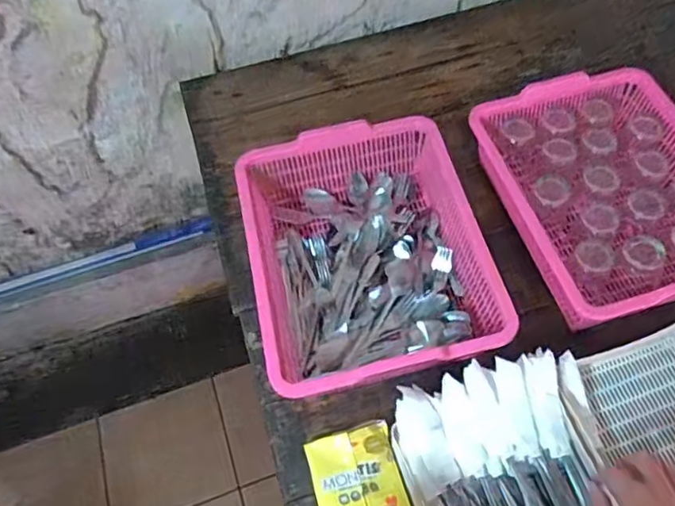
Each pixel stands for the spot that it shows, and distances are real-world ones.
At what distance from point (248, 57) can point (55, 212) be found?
24.36 inches

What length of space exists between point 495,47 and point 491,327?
647mm

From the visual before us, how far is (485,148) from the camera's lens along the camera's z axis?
0.861m

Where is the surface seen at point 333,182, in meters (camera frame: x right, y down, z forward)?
(-0.006, -0.114, 0.938)

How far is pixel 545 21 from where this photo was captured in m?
1.236

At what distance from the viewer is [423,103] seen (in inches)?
42.60

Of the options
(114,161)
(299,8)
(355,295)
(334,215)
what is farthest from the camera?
(114,161)

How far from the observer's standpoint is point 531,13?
4.075 feet

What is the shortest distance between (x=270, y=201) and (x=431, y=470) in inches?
19.13

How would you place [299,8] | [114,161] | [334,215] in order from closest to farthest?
[334,215]
[299,8]
[114,161]

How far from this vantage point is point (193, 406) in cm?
151.6

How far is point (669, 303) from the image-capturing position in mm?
729

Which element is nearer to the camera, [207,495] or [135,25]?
[135,25]

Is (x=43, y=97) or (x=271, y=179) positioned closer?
(x=271, y=179)

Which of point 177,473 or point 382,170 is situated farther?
point 177,473

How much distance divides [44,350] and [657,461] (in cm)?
155.4

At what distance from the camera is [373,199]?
0.915m

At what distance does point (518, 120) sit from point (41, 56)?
2.820 feet

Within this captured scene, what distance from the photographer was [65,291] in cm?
160.2

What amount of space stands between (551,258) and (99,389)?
1382 millimetres

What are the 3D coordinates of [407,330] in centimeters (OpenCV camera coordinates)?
(9.7, 10.6, 79.3)

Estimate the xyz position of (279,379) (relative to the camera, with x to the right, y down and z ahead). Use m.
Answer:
(-0.069, 0.151, 0.698)

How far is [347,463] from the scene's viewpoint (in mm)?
715
